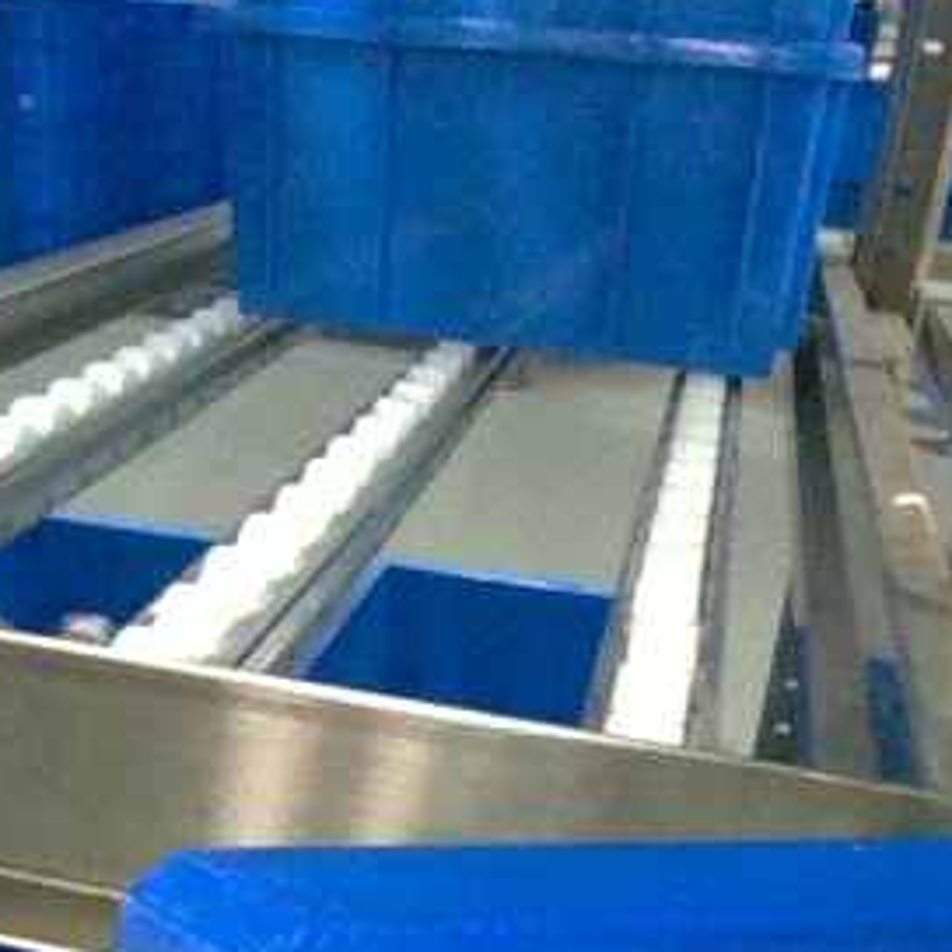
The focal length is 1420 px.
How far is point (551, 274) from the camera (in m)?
0.770
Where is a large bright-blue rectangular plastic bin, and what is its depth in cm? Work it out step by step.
Position in the image: (540, 117)
Edges: (232, 80), (845, 80)
Span in the image = 845 - 232 = 613 px
Real span ≈ 32.2 cm
Depth = focal length * real span / span in the image = 1420 * 32.2 / 613 = 74.6 cm
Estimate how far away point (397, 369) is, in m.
0.733
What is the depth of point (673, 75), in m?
0.709
